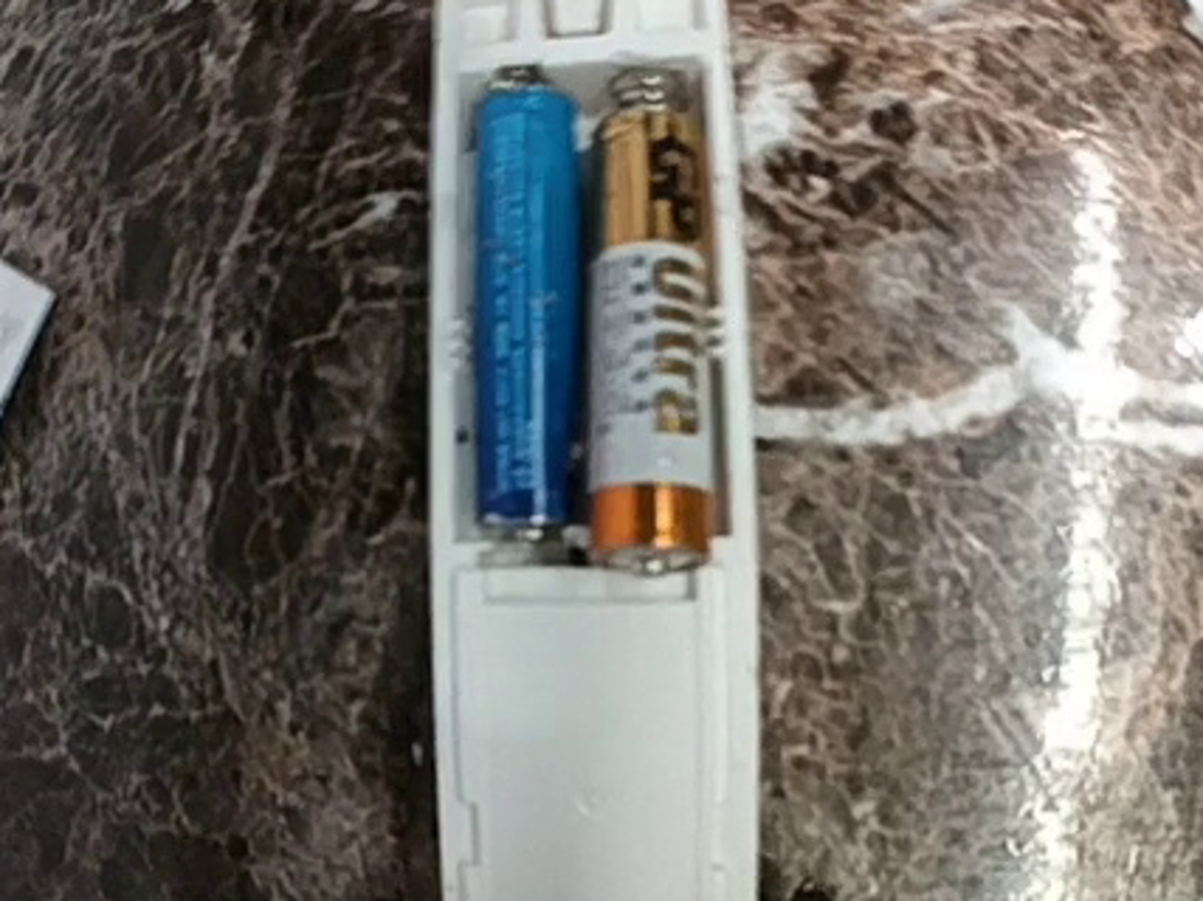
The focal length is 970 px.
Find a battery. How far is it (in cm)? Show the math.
Pixel: (652, 212)
Endpoints: (590, 320), (708, 320)
Apparent size = 708 - 590 = 118 px
Actual size: about 1.0 cm
Depth = focal length * actual size / apparent size = 970 * 1.0 / 118 = 8.2 cm
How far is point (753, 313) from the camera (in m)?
0.107
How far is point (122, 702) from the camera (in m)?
0.111
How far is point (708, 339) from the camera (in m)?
0.083
